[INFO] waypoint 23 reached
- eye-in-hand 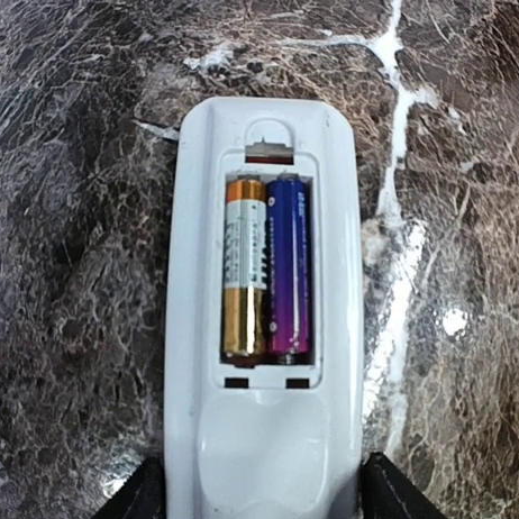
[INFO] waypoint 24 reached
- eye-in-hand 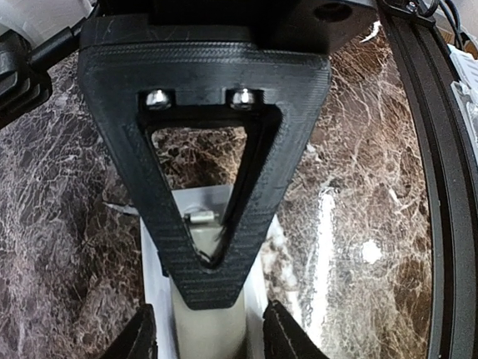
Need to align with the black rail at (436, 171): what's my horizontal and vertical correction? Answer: Right by 0.146 metres, up by 0.025 metres.
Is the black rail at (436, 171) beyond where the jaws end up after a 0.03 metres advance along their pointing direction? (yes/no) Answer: Yes.
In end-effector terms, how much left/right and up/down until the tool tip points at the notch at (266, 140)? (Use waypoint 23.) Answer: Left by 0.000 metres, up by 0.079 metres.
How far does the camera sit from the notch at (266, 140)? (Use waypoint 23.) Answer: 0.096 metres.
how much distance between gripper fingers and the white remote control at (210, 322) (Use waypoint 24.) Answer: 0.009 metres.
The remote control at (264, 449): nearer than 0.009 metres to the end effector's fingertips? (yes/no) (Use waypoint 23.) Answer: No.
